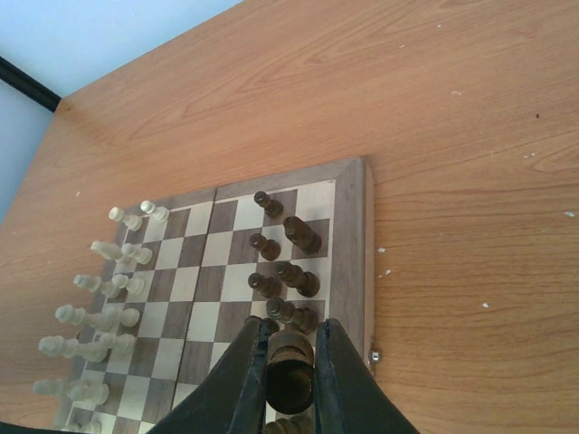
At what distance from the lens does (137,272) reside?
0.346 metres

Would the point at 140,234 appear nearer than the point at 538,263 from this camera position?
No

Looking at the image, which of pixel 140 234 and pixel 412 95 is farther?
pixel 140 234

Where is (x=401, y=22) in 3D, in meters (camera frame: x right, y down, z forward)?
(0.113, -0.194, 0.352)

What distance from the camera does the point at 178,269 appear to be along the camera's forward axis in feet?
1.045

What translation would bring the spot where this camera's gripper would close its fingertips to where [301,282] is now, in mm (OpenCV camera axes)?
(7, 11, 133)

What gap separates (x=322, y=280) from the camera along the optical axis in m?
0.247

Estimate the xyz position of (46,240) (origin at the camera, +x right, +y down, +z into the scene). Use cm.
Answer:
(-36.0, 3.7, 52.0)

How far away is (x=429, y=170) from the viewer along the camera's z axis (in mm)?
270

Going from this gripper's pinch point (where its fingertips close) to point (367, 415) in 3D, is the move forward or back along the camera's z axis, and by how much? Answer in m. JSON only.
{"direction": "back", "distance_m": 0.044}

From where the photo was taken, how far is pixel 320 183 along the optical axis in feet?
0.928

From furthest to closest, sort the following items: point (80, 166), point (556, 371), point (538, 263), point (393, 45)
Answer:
point (80, 166) → point (393, 45) → point (538, 263) → point (556, 371)

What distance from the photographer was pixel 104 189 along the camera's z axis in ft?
1.634

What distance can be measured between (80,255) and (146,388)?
0.822 ft

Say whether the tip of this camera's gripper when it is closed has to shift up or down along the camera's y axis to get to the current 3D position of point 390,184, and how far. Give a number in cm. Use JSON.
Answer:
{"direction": "up", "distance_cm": 5.7}

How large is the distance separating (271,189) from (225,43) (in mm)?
311

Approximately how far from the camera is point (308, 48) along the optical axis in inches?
16.07

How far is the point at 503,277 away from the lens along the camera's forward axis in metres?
0.216

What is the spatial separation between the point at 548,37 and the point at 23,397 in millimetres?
609

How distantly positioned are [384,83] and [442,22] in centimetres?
7.8

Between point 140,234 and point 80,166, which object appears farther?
point 80,166

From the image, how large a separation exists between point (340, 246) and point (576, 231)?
141 mm

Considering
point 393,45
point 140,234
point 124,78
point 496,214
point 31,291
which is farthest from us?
point 124,78

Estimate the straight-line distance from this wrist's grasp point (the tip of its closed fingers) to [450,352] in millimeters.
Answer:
159

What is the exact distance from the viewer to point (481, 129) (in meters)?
0.263

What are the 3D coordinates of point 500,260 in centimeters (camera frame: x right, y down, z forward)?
(13.3, 2.9, 22.0)
